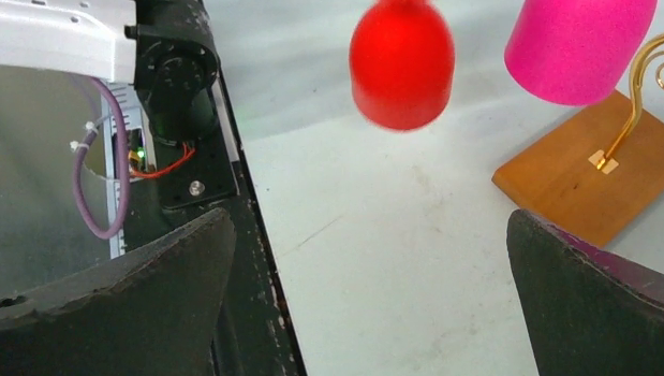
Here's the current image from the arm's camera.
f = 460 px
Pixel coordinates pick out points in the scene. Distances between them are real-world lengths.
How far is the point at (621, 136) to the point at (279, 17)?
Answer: 44.3 cm
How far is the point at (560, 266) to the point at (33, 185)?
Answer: 50.2 cm
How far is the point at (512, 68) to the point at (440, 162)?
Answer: 18.4 cm
